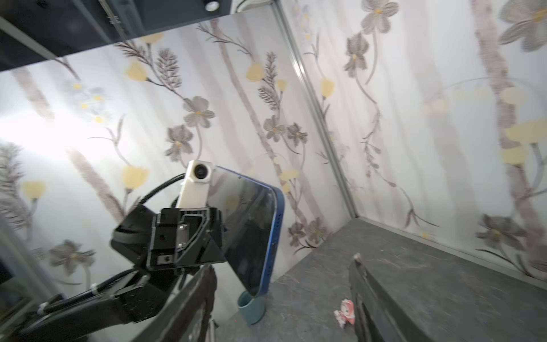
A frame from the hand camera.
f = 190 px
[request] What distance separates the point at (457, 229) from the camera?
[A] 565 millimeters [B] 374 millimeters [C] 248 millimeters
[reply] [A]
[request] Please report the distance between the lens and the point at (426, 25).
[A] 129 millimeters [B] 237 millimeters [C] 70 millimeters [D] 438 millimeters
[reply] [D]
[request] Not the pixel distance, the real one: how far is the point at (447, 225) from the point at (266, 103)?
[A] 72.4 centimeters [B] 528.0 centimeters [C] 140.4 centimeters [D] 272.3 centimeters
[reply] [A]
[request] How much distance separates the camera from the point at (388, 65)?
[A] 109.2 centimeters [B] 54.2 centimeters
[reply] [B]
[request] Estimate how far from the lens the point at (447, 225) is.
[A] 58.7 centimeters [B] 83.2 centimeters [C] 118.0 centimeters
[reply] [A]
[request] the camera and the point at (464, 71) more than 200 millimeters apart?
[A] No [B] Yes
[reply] [B]
